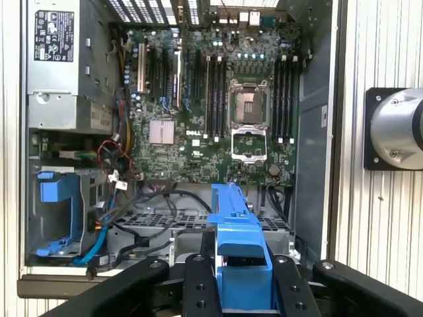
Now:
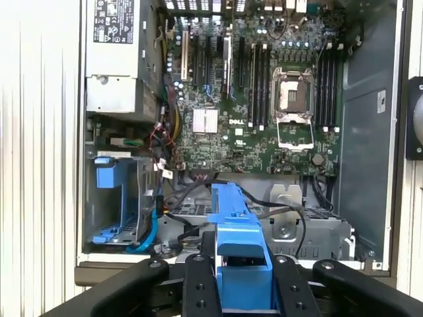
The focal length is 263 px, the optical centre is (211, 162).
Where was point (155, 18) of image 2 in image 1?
[107, 33]
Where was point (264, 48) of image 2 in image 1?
[219, 60]
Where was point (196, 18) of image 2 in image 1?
[154, 31]
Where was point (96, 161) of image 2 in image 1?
[39, 176]
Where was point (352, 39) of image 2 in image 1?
[305, 51]
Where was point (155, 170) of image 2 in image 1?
[109, 181]
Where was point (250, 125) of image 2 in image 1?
[205, 136]
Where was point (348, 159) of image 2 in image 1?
[304, 170]
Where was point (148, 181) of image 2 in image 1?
[100, 193]
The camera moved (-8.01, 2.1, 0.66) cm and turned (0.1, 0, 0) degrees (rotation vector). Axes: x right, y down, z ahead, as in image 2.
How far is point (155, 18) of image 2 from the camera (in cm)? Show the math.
In image 1: (107, 33)
Lens distortion: small
Corrected for the turn = (107, 33) rotated by (-0.1, 0, 0) degrees = (107, 34)
Disparity in x = 107 - 155 = -48 px
Pixels from centre = 107 - 211 = -104 px
Depth = (focal length * move right - pixels from centre * move ahead) / disparity = (263 * (-8.01) - (-104) * 0.66) / (-48) = (-2106.63 - (-68.64)) / (-48) = -2037.99 / (-48) = 42.5 cm
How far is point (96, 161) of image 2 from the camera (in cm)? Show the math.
In image 1: (39, 176)
Lens distortion: small
Corrected for the turn = (39, 176) rotated by (-0.1, 0, 0) degrees = (39, 176)
Disparity in x = 39 - 96 = -57 px
Pixels from centre = 39 - 211 = -172 px
Depth = (focal length * move right - pixels from centre * move ahead) / disparity = (263 * (-8.01) - (-172) * 0.66) / (-57) = (-2106.63 - (-113.52)) / (-57) = -1993.11 / (-57) = 35.0 cm
